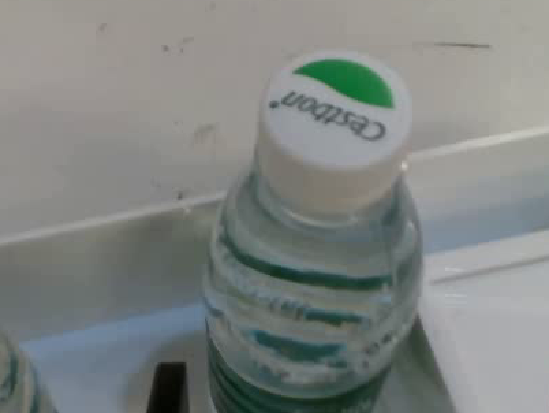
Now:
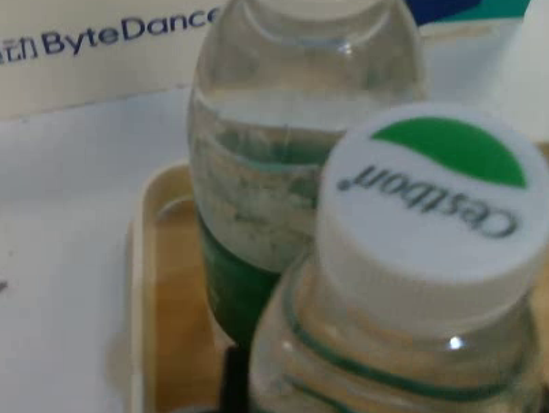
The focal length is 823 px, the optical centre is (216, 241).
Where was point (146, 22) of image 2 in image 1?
out of view
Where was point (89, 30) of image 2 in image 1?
out of view
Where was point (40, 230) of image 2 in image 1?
out of view
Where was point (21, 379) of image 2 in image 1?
out of view
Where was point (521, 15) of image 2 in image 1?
out of view
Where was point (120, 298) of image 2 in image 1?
out of view
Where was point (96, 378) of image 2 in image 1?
out of view
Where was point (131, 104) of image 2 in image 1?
out of view
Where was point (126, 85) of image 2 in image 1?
out of view
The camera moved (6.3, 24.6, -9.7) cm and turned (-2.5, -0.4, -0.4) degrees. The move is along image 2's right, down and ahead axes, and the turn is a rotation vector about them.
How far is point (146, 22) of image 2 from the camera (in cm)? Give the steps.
Match in image 1: out of view, so can't triangulate
Depth ≈ 32.9 cm
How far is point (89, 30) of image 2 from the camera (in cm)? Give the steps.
Match in image 1: out of view, so can't triangulate
Depth ≈ 32.7 cm
